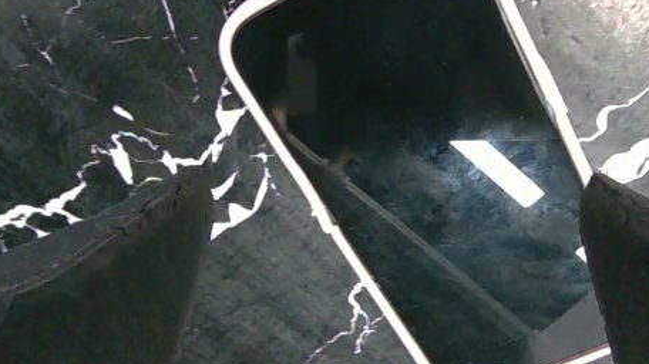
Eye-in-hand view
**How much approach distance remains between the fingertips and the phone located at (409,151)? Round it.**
To be level with the phone located at (409,151), the gripper must still advance 3 cm.

